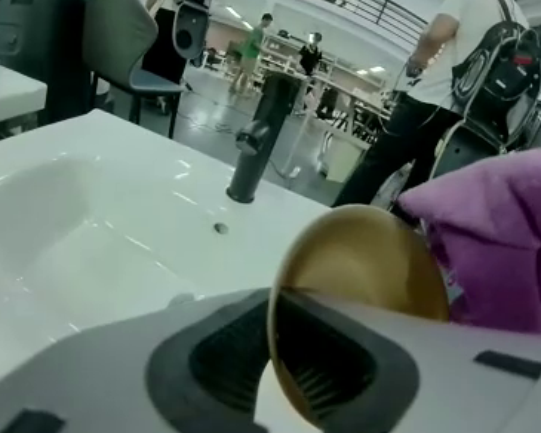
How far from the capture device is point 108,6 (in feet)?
1.52

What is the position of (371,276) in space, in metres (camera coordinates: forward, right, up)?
(0.137, 0.064, -0.040)

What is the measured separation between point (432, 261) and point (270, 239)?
7.54 inches

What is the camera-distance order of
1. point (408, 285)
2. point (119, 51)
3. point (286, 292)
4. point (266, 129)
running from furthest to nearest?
point (119, 51)
point (266, 129)
point (408, 285)
point (286, 292)

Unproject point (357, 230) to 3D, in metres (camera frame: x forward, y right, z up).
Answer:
(0.127, 0.051, -0.009)

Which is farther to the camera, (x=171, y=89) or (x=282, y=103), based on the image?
(x=171, y=89)

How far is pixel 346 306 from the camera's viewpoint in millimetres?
89

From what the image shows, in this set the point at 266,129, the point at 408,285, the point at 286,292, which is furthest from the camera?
the point at 266,129

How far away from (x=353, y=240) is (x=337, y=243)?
0.01 meters

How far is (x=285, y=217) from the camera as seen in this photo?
1.066 ft

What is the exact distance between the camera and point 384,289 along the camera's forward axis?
13.6 cm

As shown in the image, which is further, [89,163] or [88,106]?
[88,106]

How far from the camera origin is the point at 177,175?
0.992ft

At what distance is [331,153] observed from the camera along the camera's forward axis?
1.83 metres

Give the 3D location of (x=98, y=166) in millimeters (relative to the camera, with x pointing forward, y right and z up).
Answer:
(253, -233, 60)

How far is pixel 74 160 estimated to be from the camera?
238 mm

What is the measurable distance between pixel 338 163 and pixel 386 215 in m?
1.80

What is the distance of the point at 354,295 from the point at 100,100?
1.40 metres

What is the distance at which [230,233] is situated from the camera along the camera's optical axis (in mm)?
272

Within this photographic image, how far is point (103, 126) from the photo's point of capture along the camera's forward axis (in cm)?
31.1

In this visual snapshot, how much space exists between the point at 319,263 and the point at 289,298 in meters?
0.04

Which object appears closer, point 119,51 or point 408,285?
point 408,285

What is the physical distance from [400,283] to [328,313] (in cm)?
8.1
